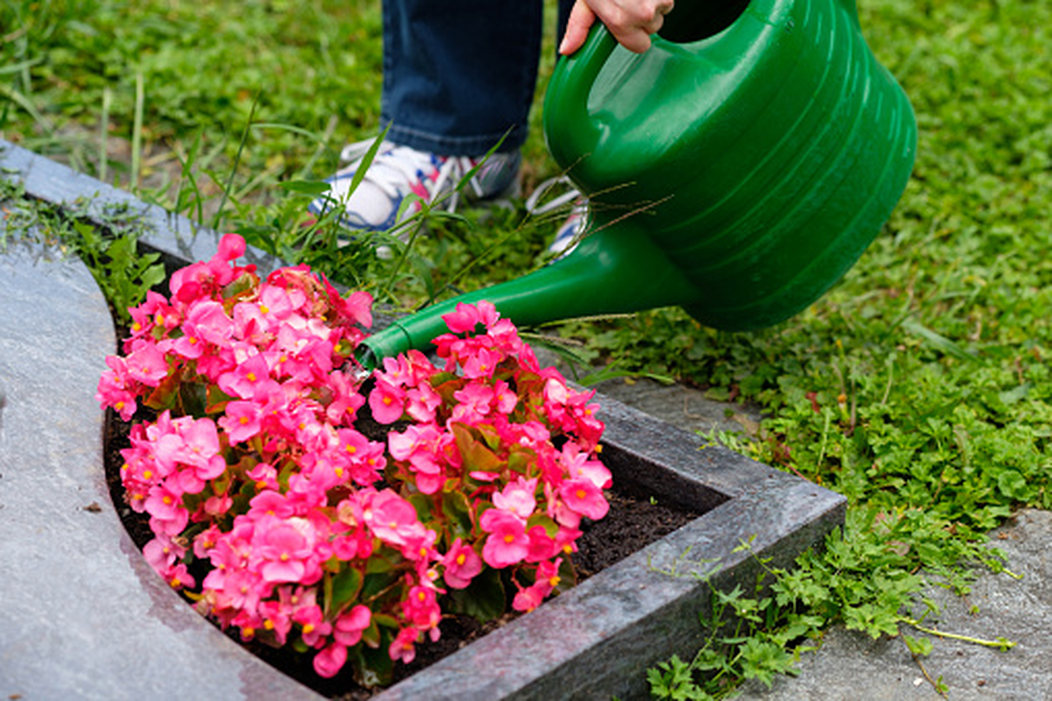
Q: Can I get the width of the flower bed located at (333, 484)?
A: That'd be about 368 millimeters.
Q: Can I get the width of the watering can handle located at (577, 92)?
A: That'd be about 34 millimeters.
